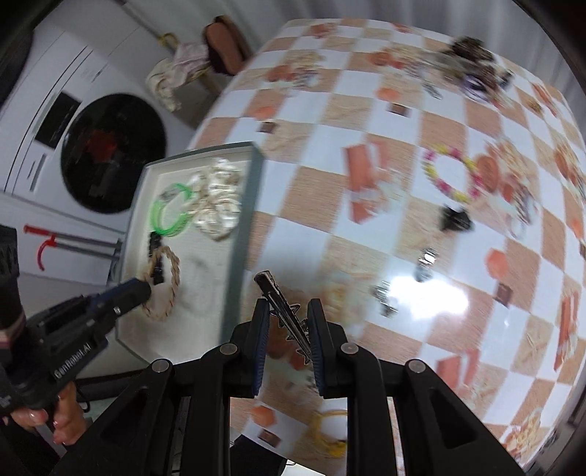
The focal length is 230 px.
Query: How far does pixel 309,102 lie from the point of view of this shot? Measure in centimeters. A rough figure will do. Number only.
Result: 26
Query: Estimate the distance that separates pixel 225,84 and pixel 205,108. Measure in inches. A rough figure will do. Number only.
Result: 12
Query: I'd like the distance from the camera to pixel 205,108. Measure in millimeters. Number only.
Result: 1156
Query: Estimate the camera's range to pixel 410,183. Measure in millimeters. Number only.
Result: 203
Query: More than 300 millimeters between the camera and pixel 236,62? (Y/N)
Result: Y
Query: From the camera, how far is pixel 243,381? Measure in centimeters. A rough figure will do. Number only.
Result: 6
